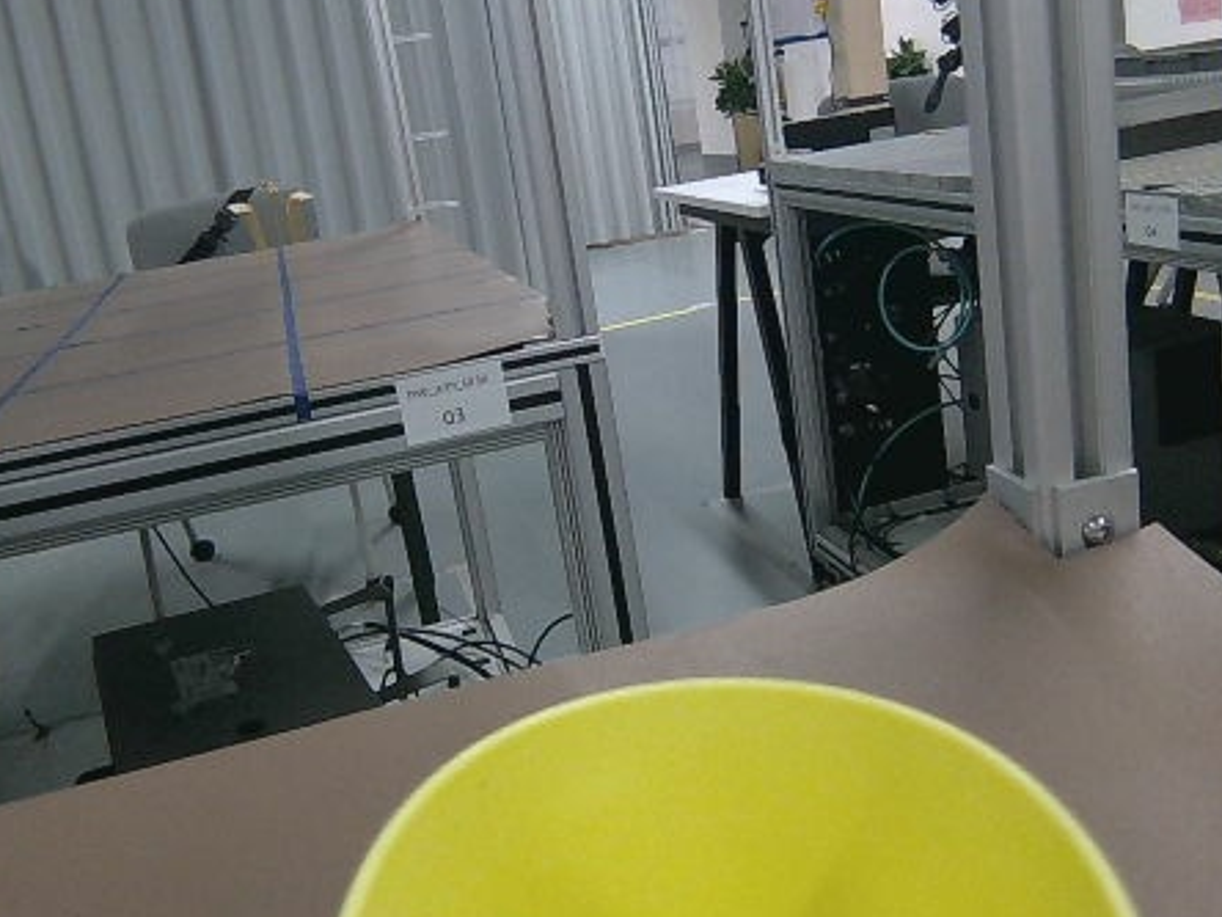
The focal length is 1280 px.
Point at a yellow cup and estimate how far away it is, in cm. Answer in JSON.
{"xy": [760, 879], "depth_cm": 17.9}
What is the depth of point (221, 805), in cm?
33.7
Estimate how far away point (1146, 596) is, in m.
0.355
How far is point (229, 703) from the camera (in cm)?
152.1
